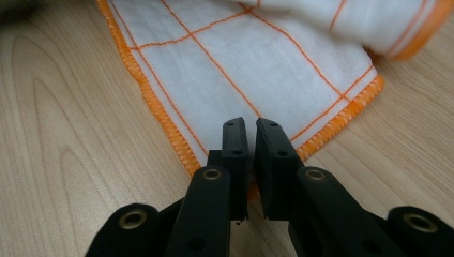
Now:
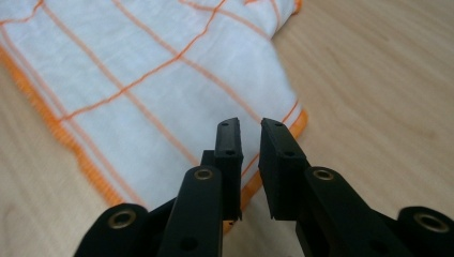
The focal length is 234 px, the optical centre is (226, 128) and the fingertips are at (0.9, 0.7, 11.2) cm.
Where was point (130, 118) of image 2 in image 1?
[194, 58]
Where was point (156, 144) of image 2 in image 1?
[218, 85]
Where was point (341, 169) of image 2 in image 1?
[407, 137]
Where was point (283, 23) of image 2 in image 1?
out of view
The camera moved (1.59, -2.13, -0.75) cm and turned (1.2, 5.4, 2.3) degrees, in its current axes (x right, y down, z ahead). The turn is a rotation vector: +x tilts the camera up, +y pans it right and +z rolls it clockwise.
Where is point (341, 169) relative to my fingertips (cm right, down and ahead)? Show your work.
Match in image 1: (407, 137)
Lens distortion: small
Without the rotation = (407, 137) rotated by (-1.2, -5.4, -2.3) degrees = (374, 135)
Parallax in y = 135 - 169 = -34 px
Pixels from centre = 135 - 128 = 7 px
Depth = (focal length × move down - pixels from centre × move ahead) / parallax = (234 × (-2.13) - 7 × (-0.75)) / (-34) = (-498.42 - (-5.25)) / (-34) = -493.17 / (-34) = 14.5 cm
Right of the camera = (x - centre x) × depth / focal length = (341 - 226) × 14.5 / 234 = 7.1 cm
Down from the camera = (y - centre y) × depth / focal length = (169 - 128) × 14.5 / 234 = 2.5 cm
Offset = (right, down, depth) - fingertips = (7.1, 2.5, 14.5) - (0.9, 0.7, 11.2) = (6.2, 1.8, 3.3) cm
Is that point where the fingertips would close? no
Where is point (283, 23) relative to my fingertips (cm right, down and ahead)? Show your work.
Match in image 1: out of view, so can't triangulate
Depth ≈ 19.3 cm
Right of the camera = (x - centre x) × depth / focal length = (283 - 226) × 19.3 / 234 = 4.7 cm
Down from the camera = (y - centre y) × depth / focal length = (23 - 128) × 19.3 / 234 = -8.7 cm
Offset = (right, down, depth) - fingertips = (4.7, -8.7, 19.3) - (0.9, 0.7, 11.2) = (3.8, -9.4, 8.1) cm
Is that point where the fingertips would close? no
